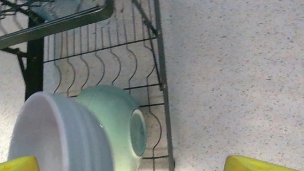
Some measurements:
Q: need to line the fingers up with the pale green bowl near <118, 125>, which way, left or right?
A: The side of the gripper that the pale green bowl near <118, 125> is on is the left.
Q: Along the approach vector, what's the offset from the TCP to the pale green bowl near <118, 125>? I need it in cm.
A: The forward distance from the fingertips along the gripper's pointing direction to the pale green bowl near <118, 125> is 16.2cm.
